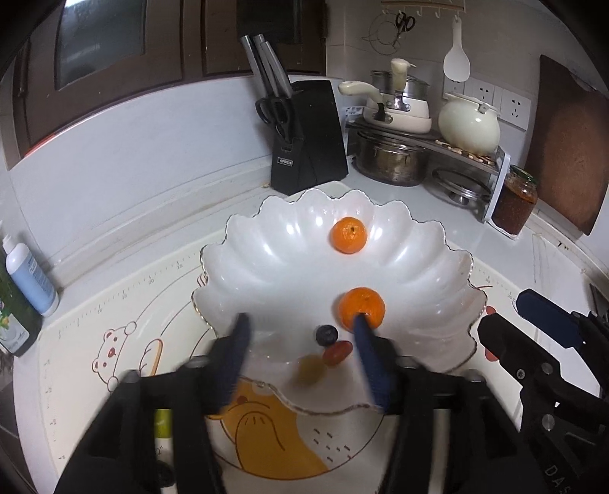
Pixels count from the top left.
1. Depth estimate for the cream kettle at <469, 127>, please. Measure in cm.
34.1
2. I need the depth offset of the white scalloped bowl at <282, 228> relative to the blurred green grape at <310, 369>, please. Measure in cm.
11.8
3. Is the black knife block at <306, 135> more than 20 cm from where the picture was taken? Return a boolean.
True
4. I want to know how far point <263, 429> is from the camera. Measure in cm.
15.8
